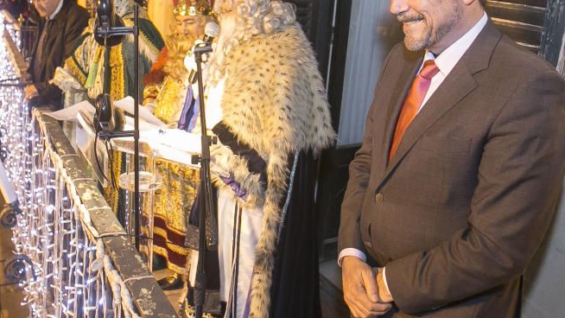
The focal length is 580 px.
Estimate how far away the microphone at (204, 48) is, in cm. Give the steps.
Edges: (218, 25), (187, 79)
Physical span parallel to the image plane: about 35.9 cm
Span in the image = sqrt((218 - 187)^2 + (79 - 25)^2) = 62 px
Depth = focal length * physical span / span in the image = 580 * 35.9 / 62 = 335.8 cm
